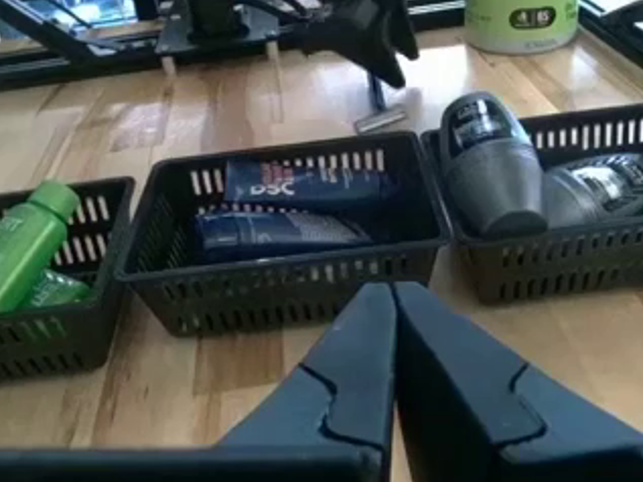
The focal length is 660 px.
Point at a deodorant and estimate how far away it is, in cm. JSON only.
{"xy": [489, 152], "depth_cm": 30.3}
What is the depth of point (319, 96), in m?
0.574
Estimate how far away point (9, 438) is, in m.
0.290
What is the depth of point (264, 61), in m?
0.653
